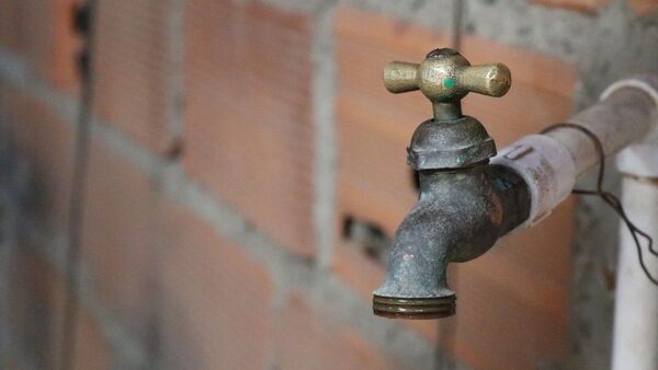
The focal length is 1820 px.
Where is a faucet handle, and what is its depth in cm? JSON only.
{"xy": [446, 77], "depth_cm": 72.5}
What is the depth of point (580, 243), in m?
0.919
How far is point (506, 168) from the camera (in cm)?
77.2
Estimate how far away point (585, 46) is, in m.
0.903
